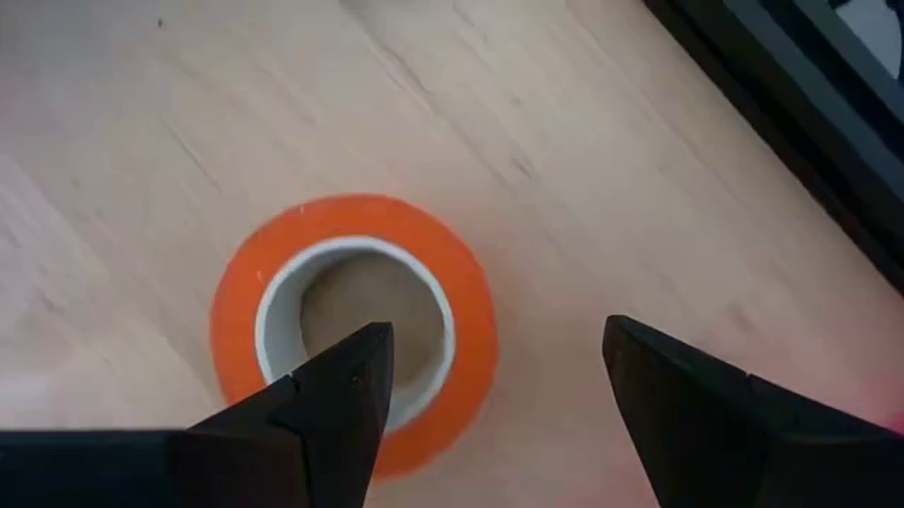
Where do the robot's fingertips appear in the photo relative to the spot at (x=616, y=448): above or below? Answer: The robot's fingertips appear above the spot at (x=616, y=448) in the photo.
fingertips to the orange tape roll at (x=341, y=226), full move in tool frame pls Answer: It's 37 millimeters left, 24 millimeters up and 8 millimeters forward.
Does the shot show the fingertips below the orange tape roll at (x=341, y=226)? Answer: Yes.
